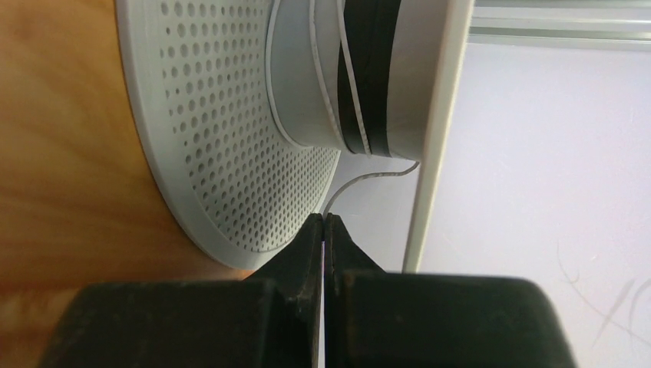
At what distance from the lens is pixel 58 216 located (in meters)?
0.07

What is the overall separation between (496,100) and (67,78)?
26.5 centimetres

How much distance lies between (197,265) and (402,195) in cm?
17.6

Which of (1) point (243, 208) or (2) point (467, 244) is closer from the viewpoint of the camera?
(1) point (243, 208)

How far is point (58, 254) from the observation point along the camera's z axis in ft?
0.22

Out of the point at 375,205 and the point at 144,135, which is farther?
the point at 375,205

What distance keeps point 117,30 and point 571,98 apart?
284mm

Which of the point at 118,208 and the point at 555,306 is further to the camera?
the point at 555,306

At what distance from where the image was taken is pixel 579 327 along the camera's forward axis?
207mm

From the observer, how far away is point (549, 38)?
24.8cm

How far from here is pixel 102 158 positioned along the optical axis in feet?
0.23

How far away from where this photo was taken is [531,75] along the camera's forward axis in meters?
0.25

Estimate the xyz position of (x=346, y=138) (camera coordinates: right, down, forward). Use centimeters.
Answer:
(0.9, -1.7, 12.6)

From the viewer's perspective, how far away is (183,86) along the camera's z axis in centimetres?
8.6

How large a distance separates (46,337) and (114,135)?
0.144 ft

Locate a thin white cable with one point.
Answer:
[371, 175]

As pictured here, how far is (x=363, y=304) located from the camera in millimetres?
32

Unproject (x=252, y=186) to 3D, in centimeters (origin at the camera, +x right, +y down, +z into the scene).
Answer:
(-2.7, 0.2, 12.7)
